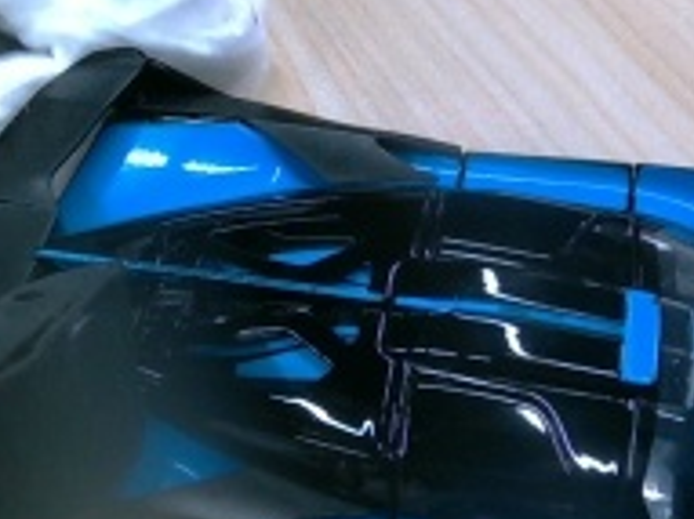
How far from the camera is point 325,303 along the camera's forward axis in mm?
97

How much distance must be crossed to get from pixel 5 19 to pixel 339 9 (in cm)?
6.8

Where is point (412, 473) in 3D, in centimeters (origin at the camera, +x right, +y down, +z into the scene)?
(0.8, 2.4, 8.8)

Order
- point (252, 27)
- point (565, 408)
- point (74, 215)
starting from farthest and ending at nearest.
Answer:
1. point (252, 27)
2. point (74, 215)
3. point (565, 408)

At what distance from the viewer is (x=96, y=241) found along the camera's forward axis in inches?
4.42

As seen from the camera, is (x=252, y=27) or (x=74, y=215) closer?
(x=74, y=215)

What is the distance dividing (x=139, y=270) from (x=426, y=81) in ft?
0.240

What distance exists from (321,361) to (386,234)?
1.8cm

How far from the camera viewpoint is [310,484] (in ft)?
0.301

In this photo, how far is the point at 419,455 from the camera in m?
0.088

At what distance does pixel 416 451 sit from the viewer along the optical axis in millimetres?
88

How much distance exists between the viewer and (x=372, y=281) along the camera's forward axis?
9.6 cm

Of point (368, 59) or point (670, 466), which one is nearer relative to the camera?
point (670, 466)

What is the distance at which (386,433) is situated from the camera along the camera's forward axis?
3.52 inches

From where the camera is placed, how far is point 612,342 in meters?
0.086

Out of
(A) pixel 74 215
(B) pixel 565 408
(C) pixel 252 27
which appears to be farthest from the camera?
(C) pixel 252 27

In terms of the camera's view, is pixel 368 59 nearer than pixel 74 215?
No

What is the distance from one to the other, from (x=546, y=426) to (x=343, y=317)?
0.027 m

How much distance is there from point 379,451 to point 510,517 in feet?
0.053

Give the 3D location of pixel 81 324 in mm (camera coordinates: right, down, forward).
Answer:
(-23, 6, 74)

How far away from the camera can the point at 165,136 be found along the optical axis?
117 millimetres

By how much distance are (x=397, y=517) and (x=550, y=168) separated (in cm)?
5.3

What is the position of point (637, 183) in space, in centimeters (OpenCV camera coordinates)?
(4.1, -1.1, 10.8)
